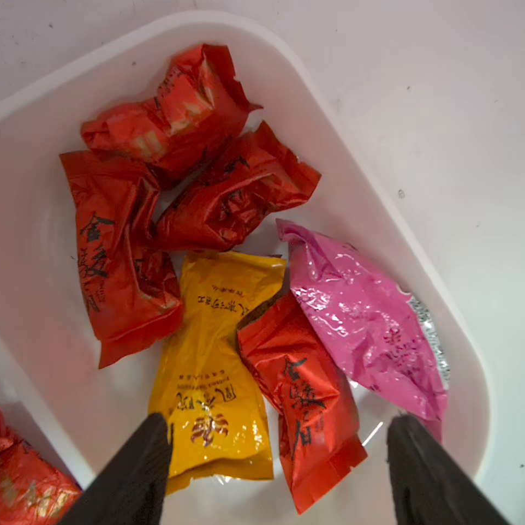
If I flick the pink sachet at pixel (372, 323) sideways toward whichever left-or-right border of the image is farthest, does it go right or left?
left

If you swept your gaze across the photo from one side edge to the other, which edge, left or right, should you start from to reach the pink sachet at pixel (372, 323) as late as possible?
left

